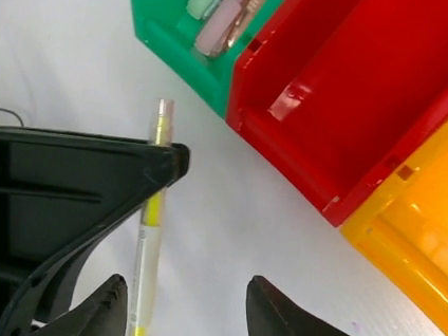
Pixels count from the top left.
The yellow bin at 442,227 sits 8.7 in from the gripper's fingertips.
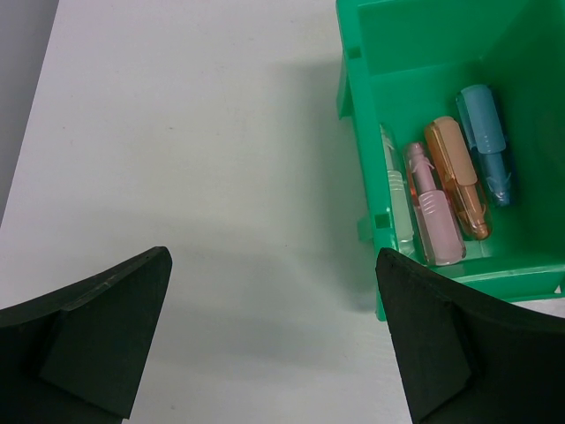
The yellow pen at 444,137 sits 6.0 in from the gripper's fingertips.
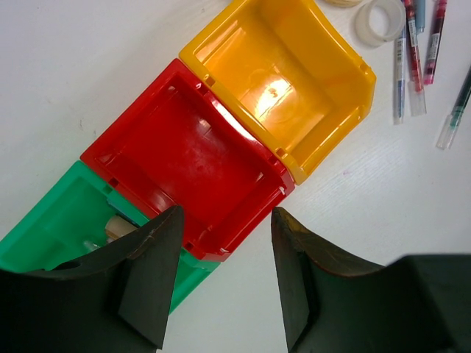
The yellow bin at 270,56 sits 9.2 in from the gripper's fingertips.
